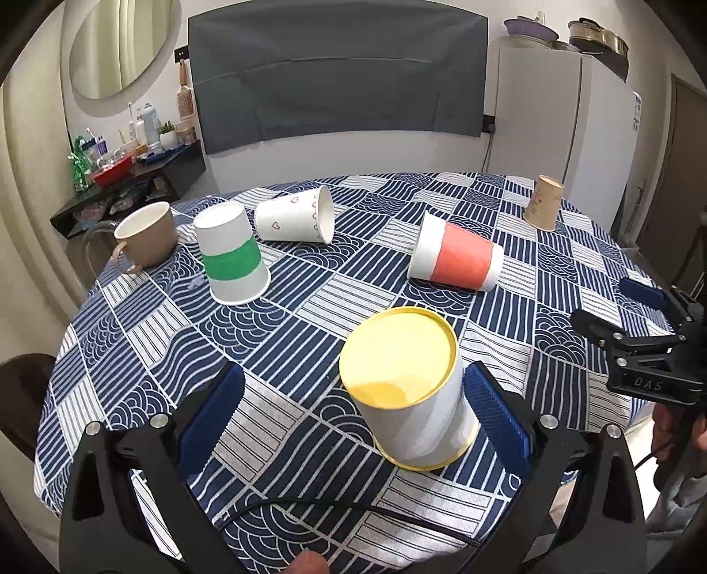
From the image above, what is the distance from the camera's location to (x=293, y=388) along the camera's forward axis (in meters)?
0.200

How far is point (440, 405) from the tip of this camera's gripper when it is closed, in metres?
0.048

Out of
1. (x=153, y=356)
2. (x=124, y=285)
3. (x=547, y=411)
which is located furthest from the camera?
(x=124, y=285)

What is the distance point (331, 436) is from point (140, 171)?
3.053ft

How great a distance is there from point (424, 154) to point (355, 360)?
3.687ft

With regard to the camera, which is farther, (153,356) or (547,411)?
(153,356)

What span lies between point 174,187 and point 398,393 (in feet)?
2.839

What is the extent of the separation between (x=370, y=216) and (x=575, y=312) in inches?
12.43

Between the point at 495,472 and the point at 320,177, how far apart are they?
1.077m

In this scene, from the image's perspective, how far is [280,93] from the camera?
76.5 cm

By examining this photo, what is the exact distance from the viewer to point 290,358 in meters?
0.222

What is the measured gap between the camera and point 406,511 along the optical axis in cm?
12.8

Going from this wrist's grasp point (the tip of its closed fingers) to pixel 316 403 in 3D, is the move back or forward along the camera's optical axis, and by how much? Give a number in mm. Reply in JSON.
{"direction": "forward", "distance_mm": 60}

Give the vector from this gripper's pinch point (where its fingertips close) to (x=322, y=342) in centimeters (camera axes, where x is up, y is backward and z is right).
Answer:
(-1.3, -10.4, -2.7)

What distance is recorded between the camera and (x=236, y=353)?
224mm

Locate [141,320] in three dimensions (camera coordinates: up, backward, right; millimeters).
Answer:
(-38, -247, -249)

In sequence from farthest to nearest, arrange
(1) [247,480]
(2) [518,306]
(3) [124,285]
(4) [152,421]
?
(3) [124,285] > (2) [518,306] > (1) [247,480] > (4) [152,421]

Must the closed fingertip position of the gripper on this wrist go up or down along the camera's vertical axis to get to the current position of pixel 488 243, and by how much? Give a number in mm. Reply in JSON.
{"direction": "up", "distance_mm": 80}

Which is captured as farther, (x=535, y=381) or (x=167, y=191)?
(x=167, y=191)

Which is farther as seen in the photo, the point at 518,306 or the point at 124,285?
the point at 124,285

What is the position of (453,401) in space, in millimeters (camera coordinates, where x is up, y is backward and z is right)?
(-55, -117, 48)

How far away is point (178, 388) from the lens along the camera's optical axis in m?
0.191

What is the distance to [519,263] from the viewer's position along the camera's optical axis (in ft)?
1.044

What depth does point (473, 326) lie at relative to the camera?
242mm

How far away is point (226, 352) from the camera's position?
8.82 inches

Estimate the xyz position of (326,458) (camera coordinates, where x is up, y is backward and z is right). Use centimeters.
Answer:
(-11.6, -15.8, -1.8)

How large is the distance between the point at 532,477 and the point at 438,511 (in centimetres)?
13.0
